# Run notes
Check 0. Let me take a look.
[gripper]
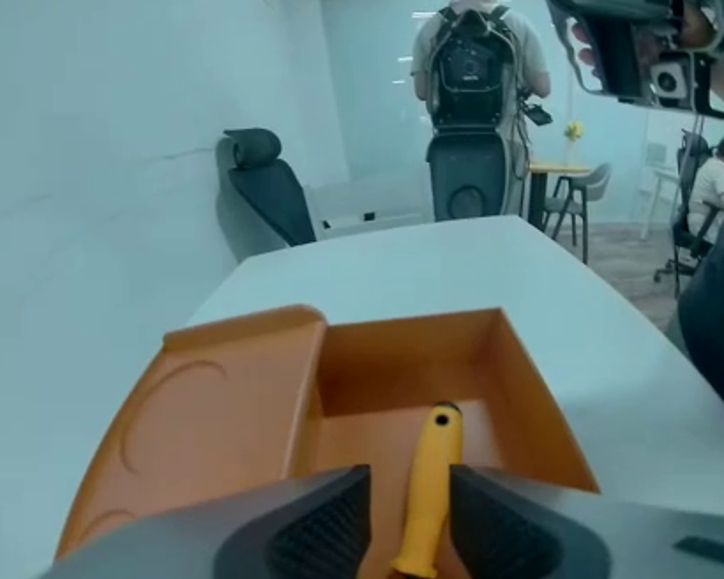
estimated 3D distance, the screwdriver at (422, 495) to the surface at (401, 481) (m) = 0.027
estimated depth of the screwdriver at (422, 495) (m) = 0.102
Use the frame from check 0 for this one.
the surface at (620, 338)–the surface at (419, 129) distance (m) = 2.600
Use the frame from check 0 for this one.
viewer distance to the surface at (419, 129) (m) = 2.274
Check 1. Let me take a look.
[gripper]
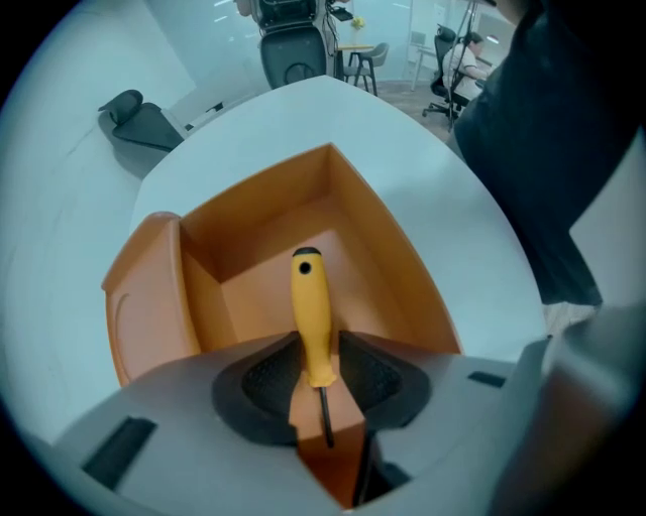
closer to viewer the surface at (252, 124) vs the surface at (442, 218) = surface at (442, 218)
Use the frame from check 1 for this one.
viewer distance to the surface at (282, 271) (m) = 0.118
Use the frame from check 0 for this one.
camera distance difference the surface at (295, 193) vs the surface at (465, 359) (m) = 1.110
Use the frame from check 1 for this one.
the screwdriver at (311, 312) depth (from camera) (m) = 0.092
